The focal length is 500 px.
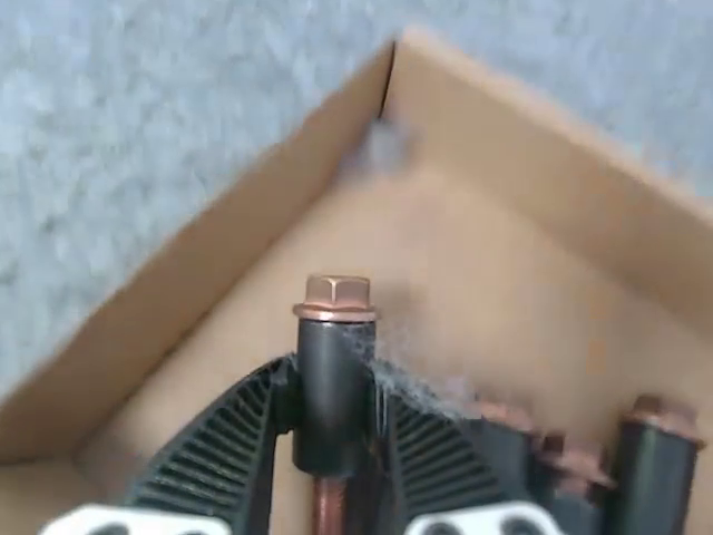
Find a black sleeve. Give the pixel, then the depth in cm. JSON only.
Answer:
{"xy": [331, 412], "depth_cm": 11.3}

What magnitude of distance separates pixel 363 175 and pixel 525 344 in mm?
87

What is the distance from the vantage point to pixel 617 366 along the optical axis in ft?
0.58

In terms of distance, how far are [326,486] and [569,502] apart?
73mm

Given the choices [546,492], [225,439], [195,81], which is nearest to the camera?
[225,439]

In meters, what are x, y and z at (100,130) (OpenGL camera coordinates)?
(-0.099, 0.052, -0.200)

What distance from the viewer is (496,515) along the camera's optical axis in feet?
0.25

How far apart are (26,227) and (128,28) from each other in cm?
10.1

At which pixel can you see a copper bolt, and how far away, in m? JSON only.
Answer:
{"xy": [335, 292], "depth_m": 0.116}

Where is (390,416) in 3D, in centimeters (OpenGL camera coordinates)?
(0.8, -3.0, -10.1)

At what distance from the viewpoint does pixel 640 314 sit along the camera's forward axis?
18.4 centimetres

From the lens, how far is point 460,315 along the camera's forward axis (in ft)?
0.59

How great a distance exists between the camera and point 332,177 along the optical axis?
0.636 feet

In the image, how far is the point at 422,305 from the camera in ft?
0.59

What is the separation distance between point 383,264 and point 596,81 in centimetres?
13.1

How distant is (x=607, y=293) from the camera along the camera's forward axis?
0.19 meters

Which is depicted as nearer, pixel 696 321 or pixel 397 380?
pixel 397 380

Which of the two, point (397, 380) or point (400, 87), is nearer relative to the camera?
point (397, 380)

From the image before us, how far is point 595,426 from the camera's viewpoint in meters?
0.17
